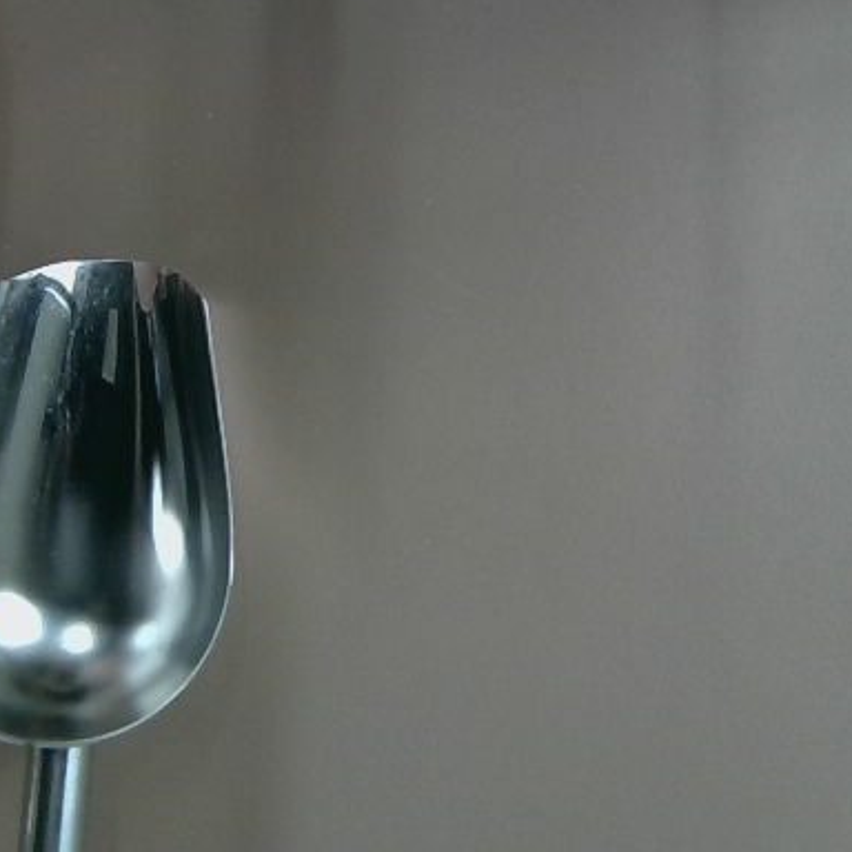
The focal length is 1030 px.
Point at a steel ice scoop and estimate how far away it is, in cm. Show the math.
Location: (74, 500)
Edges: (15, 741), (159, 270)
Size in pixels = sqrt((159 - 15)^2 + (741 - 270)^2) = 493 px
Physical size: about 14.7 cm
Distance = focal length * physical size / size in pixels = 1030 * 14.7 / 493 = 30.7 cm
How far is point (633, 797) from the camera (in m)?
0.343
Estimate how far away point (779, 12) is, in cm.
35.3
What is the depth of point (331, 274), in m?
0.348
